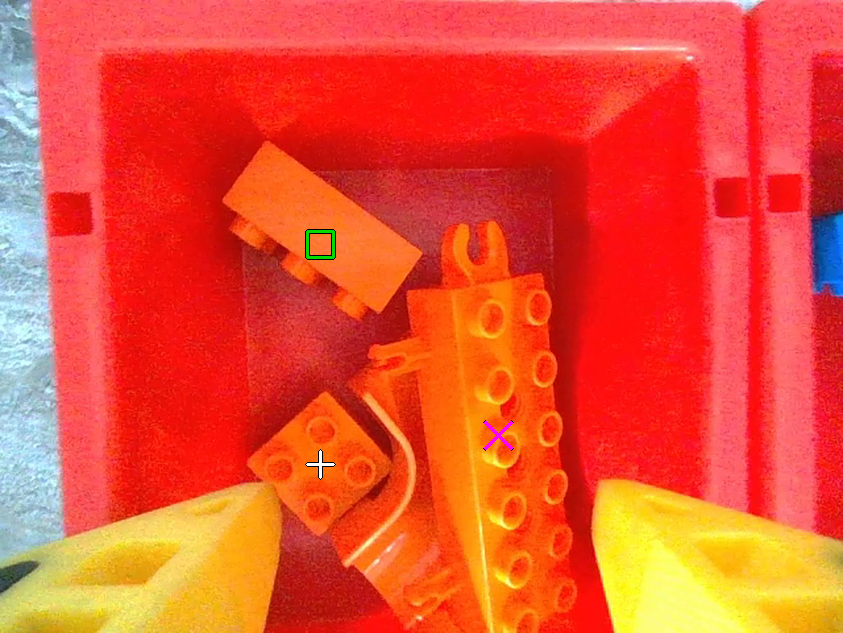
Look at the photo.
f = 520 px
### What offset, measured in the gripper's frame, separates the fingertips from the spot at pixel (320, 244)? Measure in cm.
3cm to the left, then 3cm up, then 5cm forward

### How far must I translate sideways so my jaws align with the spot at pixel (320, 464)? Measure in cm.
3cm to the left

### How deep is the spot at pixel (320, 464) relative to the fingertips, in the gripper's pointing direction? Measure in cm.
5cm

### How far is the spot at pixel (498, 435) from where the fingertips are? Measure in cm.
3cm

